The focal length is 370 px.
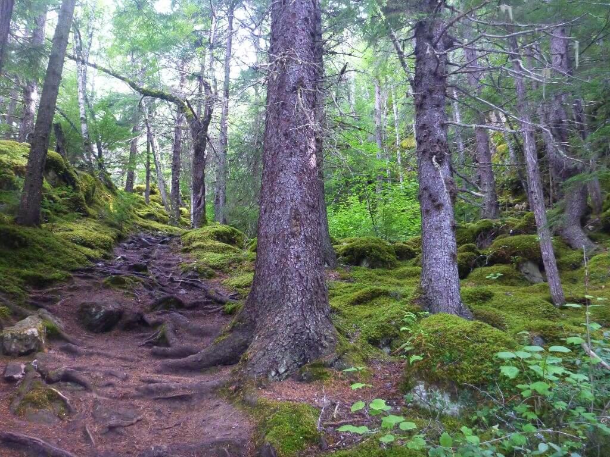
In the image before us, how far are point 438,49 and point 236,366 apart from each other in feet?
18.0

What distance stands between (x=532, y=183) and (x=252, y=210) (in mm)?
8323

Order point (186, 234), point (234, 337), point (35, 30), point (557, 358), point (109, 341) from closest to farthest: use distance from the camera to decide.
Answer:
point (557, 358)
point (234, 337)
point (109, 341)
point (35, 30)
point (186, 234)

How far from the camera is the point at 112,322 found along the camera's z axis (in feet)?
20.2

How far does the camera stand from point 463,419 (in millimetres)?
3191

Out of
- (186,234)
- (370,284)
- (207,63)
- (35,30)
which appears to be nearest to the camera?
(370,284)

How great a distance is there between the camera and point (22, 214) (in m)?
7.62

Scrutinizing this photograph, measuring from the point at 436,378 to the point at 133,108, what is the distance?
17.1 m

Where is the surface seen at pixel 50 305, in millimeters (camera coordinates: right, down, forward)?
(-4079, 1239, 5879)

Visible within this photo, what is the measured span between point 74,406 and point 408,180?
58.9ft

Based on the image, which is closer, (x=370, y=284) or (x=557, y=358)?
(x=557, y=358)

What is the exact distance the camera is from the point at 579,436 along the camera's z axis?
231 cm

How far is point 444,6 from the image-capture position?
5848mm

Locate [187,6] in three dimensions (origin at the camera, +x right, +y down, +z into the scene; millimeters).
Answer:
(-4358, -8262, 13633)

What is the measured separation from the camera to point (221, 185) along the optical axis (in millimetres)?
15227

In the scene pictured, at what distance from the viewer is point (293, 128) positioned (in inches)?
181

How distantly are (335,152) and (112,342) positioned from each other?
177 inches

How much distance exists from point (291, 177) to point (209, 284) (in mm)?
5527

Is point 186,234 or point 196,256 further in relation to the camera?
point 186,234

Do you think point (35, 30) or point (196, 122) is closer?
point (35, 30)

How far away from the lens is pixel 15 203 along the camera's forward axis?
7.75 metres

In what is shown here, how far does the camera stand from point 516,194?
1419 cm

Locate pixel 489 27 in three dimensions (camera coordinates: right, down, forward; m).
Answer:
(2.96, -3.24, 5.88)
